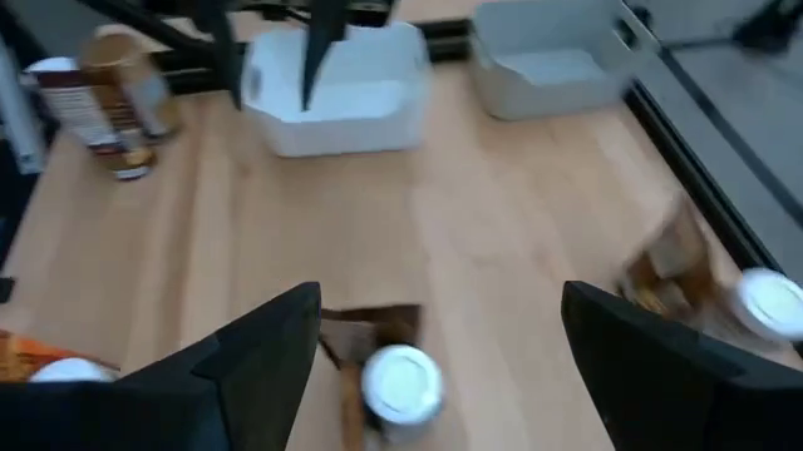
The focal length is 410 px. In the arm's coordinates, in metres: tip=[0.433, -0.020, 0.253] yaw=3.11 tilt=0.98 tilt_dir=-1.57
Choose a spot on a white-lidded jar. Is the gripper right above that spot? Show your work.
White-lidded jar: pixel (403, 380)
Spot straight below the gripper: (435, 413)
Offset right in the picture ≈ -0.019 m
Offset up in the picture ≈ 0.017 m
Picture right, in the arm's axes = (cos(yaw), sin(yaw)) = (cos(3.11), sin(3.11)) = (-1.000, 0.032)
Picture up, in the arm's axes = (-sin(yaw), cos(yaw)) = (-0.032, -1.000)
Move = offset right × picture right + offset up × picture up = -0.019 × (-1.000, 0.032) + 0.017 × (-0.032, -1.000) = (0.018, -0.018) m
New position = tip + move = (0.433, -0.020) + (0.018, -0.018) = (0.451, -0.038) m
Length of the move = √(0.018² + (-0.018)²) = 0.025 m
Lined up (within 0.02 m)? 0.025 ≥ 0.02, so no
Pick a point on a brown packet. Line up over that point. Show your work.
Brown packet: pixel (360, 330)
Spot straight below the gripper: (435, 413)
Offset right in the picture ≈ -0.044 m
Offset up in the picture ≈ 0.047 m
Picture right, in the arm's axes = (cos(yaw), sin(yaw)) = (cos(3.11), sin(3.11)) = (-1.000, 0.032)
Picture up, in the arm's axes = (-sin(yaw), cos(yaw)) = (-0.032, -1.000)
Move = offset right × picture right + offset up × picture up = -0.044 × (-1.000, 0.032) + 0.047 × (-0.032, -1.000) = (0.042, -0.048) m
New position = tip + move = (0.433, -0.020) + (0.042, -0.048) = (0.475, -0.068) m
Length of the move = √(0.042² + (-0.048)²) = 0.064 m
Already lined up (within 0.02 m)? 0.064 ≥ 0.02, so no
